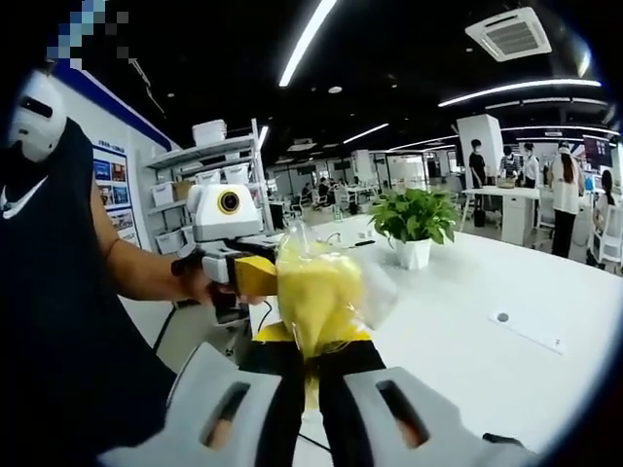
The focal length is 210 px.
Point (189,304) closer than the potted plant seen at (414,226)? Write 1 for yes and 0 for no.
0
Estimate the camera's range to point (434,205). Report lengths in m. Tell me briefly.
Somewhere near 0.66 m.
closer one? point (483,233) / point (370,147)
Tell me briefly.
Pretty sure it's point (483,233).
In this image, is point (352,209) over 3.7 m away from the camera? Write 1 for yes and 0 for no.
1
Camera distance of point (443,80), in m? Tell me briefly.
Depth: 2.26 m.
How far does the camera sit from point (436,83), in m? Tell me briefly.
The camera is 2.41 m from point (436,83).
